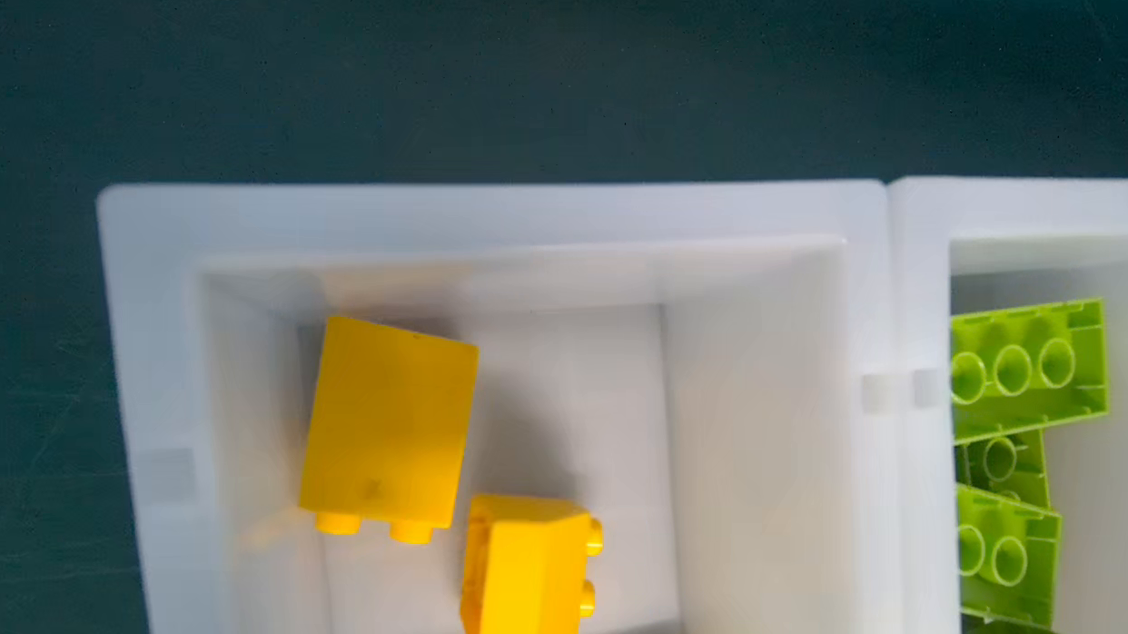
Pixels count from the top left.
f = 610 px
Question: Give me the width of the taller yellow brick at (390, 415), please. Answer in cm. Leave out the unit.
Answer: 3.2

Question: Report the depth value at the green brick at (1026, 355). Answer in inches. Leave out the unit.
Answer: 6.4

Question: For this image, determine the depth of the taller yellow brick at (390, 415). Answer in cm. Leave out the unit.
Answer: 13.0

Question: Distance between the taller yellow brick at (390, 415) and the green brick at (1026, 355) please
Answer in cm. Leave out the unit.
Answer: 16.3

